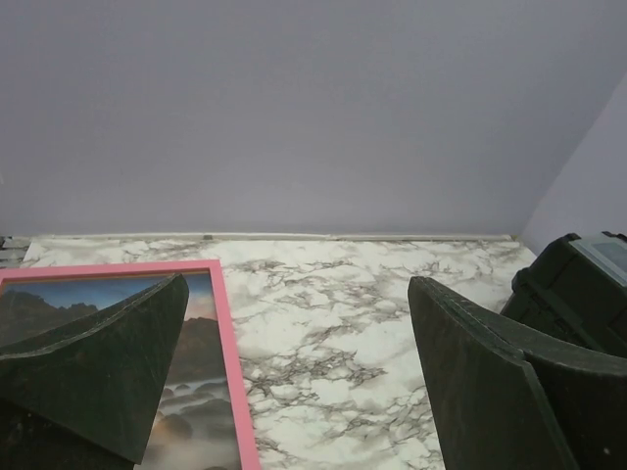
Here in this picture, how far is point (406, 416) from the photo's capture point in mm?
543

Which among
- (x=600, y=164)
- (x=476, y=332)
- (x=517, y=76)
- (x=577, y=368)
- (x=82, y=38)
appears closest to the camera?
(x=577, y=368)

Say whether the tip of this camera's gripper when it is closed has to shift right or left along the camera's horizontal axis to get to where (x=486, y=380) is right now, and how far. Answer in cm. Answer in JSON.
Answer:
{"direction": "right", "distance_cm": 4.4}

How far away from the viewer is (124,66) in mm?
552

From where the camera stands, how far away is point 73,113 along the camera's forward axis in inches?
22.57

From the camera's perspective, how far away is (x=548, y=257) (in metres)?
0.641

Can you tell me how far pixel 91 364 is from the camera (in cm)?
8.6

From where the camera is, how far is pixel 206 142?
0.658m

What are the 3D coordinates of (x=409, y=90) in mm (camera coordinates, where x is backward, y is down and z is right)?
(-693, -271, 168)

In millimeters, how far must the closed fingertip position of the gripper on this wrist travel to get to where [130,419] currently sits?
70

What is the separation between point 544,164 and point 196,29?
0.808 m

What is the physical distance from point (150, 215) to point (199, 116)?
21.9 cm

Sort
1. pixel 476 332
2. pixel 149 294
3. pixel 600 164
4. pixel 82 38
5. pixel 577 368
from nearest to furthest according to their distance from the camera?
pixel 577 368
pixel 476 332
pixel 149 294
pixel 82 38
pixel 600 164

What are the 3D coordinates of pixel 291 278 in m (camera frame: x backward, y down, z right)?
(-0.720, 0.073, -0.046)

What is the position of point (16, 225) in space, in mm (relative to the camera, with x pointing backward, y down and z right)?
(-660, -25, -522)

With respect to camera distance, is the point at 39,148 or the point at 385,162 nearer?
the point at 39,148

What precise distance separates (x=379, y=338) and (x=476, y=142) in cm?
47.0

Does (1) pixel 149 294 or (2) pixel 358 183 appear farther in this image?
(2) pixel 358 183

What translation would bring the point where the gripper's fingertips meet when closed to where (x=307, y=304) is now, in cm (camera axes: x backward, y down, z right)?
(-52.6, 9.4, -0.9)

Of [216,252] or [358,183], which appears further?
[358,183]

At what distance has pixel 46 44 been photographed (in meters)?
0.511

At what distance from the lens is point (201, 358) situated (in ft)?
1.760

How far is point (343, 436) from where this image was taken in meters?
0.502

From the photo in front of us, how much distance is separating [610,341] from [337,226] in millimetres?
522

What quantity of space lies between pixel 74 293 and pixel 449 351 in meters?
0.621

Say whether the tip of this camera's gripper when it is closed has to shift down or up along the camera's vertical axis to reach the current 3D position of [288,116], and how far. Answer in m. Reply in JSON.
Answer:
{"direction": "up", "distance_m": 0.234}

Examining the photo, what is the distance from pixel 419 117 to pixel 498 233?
0.470 m
